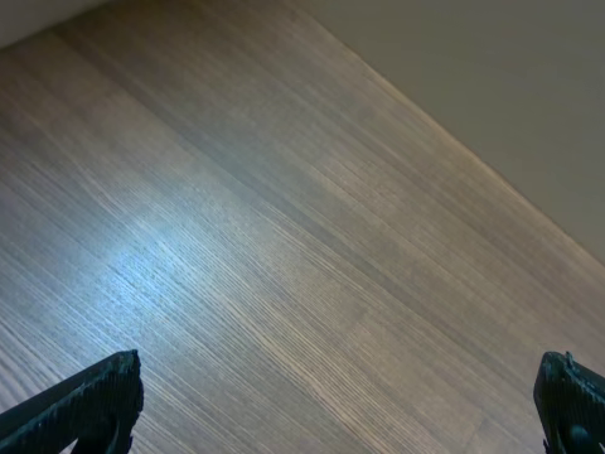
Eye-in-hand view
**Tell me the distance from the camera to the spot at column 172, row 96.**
48.5cm

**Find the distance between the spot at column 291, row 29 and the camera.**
57.2cm

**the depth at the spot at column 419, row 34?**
48.9cm

